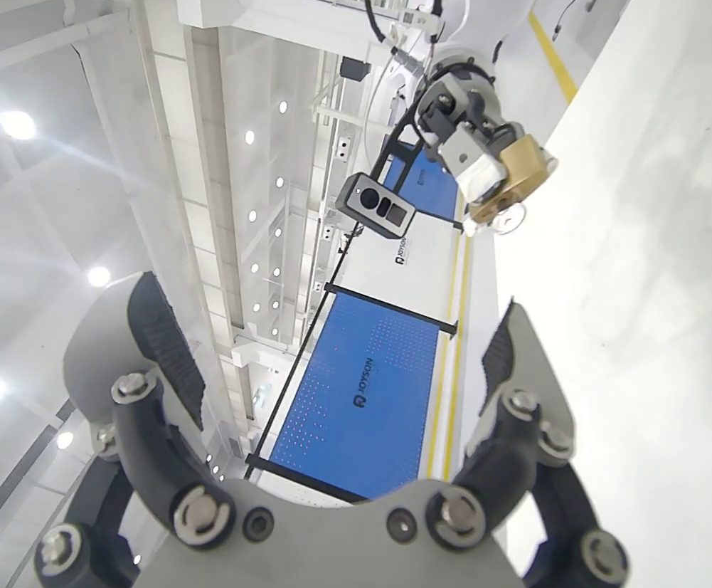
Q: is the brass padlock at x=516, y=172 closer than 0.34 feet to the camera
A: nope
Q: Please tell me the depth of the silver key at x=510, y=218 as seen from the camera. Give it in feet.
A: 0.6
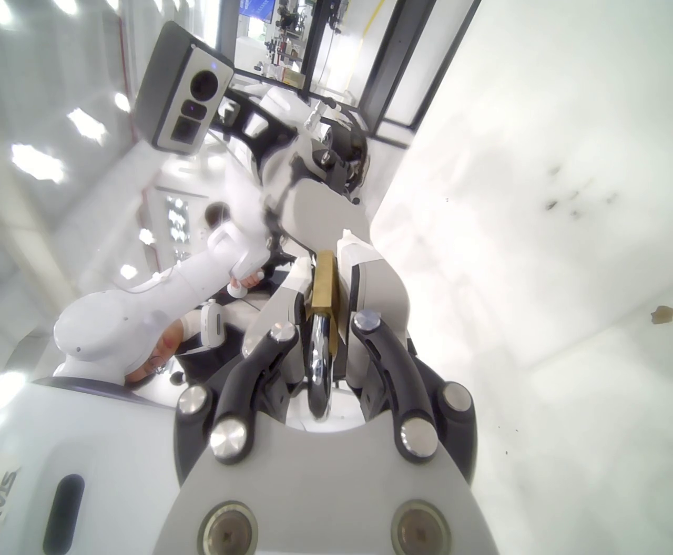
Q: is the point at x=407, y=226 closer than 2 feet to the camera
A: yep
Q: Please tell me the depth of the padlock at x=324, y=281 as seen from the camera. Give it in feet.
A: 0.3
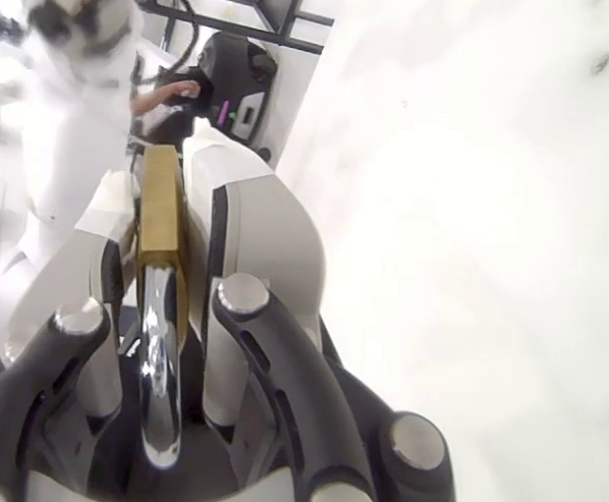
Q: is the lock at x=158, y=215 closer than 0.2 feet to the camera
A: nope
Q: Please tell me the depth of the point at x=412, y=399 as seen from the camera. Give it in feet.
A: 1.1
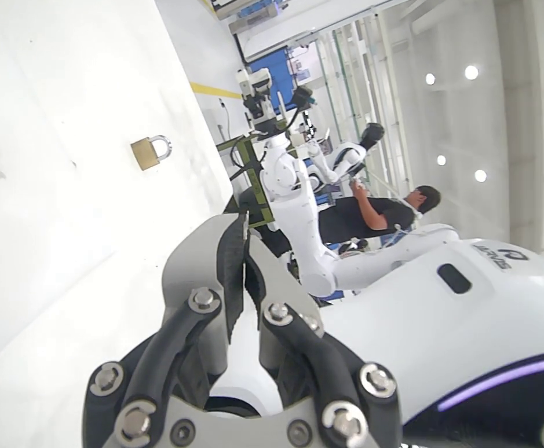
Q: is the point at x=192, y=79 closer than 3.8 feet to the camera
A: nope
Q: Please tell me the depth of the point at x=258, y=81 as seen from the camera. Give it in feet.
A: 2.0
